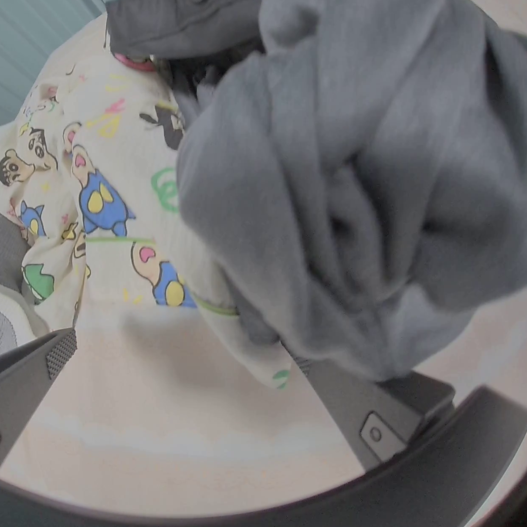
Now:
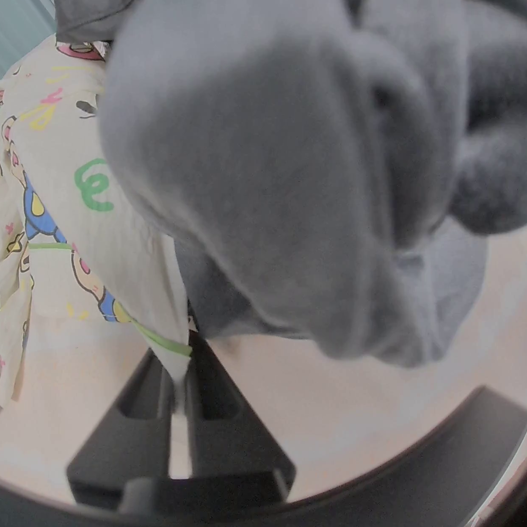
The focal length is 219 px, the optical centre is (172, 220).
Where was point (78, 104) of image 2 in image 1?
[141, 115]
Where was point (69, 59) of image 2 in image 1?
[126, 69]
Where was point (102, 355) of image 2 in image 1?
[147, 336]
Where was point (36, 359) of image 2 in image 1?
[86, 334]
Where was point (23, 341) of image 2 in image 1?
[74, 319]
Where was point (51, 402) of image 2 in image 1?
[96, 373]
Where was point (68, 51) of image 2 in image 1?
[124, 60]
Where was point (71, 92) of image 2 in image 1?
[133, 104]
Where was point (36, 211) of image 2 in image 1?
[93, 208]
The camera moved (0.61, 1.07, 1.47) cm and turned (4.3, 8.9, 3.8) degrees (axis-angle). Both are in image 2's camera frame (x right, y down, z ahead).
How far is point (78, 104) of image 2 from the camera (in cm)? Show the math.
Same point in image 1: (141, 115)
Lens distortion: too large to triangulate
Depth ≈ 8.9 cm
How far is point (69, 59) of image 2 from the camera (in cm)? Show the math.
Same point in image 1: (126, 69)
Lens distortion: too large to triangulate
Depth ≈ 10.1 cm
